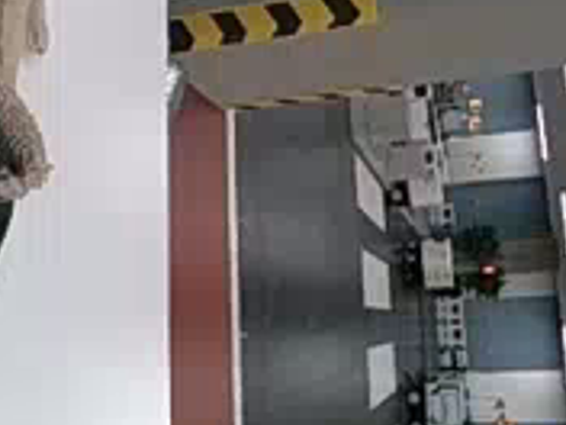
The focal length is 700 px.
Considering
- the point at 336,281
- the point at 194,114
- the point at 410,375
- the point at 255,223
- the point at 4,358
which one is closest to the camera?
the point at 4,358

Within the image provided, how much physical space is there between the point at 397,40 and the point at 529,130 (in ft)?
41.12

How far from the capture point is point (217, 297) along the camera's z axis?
2999 millimetres

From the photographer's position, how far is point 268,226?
382.6 cm

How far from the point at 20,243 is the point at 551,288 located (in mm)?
15249

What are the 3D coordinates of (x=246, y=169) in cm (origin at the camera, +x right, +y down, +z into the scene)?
(-19.2, -22.1, 351.7)

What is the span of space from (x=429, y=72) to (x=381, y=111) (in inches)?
180.01

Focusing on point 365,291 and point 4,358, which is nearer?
point 4,358

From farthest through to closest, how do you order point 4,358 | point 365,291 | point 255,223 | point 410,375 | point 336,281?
point 410,375, point 365,291, point 336,281, point 255,223, point 4,358

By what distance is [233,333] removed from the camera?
3.16 metres

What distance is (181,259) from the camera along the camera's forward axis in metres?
2.66

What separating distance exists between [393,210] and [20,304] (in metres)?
9.42

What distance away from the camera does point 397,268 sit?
9.48 meters

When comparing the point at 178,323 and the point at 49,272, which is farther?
the point at 178,323

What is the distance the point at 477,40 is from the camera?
8.045 ft

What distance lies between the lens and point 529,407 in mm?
14467

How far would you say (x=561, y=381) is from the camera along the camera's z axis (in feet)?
46.98

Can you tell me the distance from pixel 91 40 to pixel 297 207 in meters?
4.03

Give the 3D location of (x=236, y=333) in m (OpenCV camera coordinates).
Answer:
(-0.217, 0.544, 3.183)

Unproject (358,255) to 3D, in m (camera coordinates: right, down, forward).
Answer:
(0.691, 0.399, 6.588)

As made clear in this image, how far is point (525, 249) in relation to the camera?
1396.2 cm

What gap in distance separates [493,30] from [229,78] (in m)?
0.97
